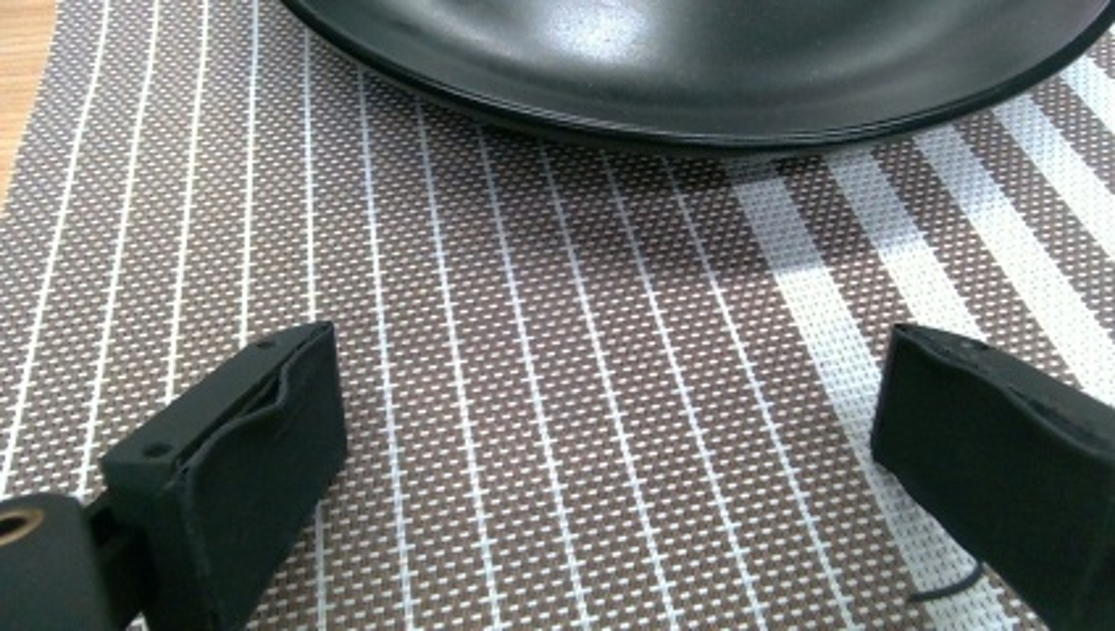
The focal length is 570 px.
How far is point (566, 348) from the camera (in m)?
0.105
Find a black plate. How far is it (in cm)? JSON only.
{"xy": [690, 74], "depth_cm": 13.2}
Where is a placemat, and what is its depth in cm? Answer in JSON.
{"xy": [614, 314], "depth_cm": 10.9}
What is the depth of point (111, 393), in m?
0.102
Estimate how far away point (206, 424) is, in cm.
6.0
